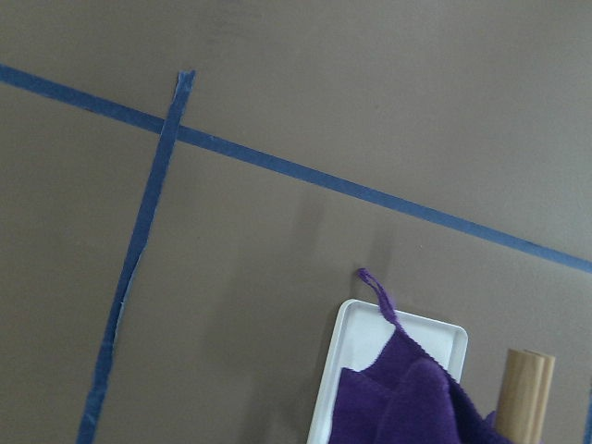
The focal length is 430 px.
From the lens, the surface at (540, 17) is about 14.5 inches away.
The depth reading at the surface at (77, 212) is 10.0 inches.
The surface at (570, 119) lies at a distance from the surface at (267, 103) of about 10.7 inches.
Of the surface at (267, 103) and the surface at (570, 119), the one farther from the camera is the surface at (570, 119).
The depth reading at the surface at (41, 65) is 9.9 inches.
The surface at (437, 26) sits 13.2 inches from the camera.
